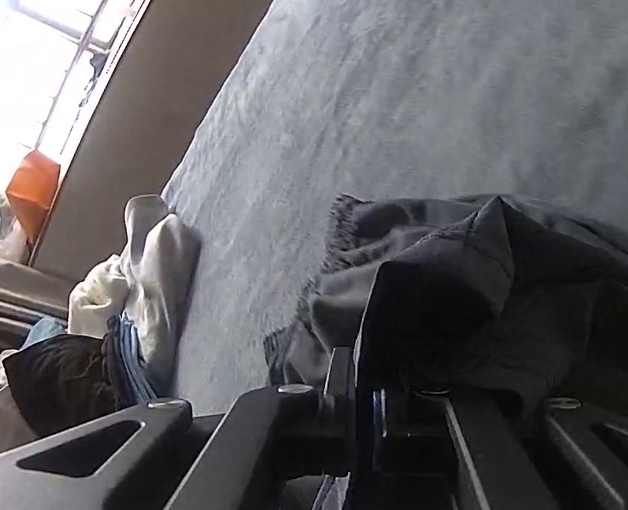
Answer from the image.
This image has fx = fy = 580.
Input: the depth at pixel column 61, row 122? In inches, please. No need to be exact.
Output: roughly 81 in
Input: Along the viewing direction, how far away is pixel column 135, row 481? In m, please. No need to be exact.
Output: roughly 0.07 m
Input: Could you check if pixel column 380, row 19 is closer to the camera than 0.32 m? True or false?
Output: false
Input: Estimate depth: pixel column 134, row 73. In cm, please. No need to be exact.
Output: roughly 148 cm
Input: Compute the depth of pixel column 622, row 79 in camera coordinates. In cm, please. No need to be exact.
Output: roughly 27 cm
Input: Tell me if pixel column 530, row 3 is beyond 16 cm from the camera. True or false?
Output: true
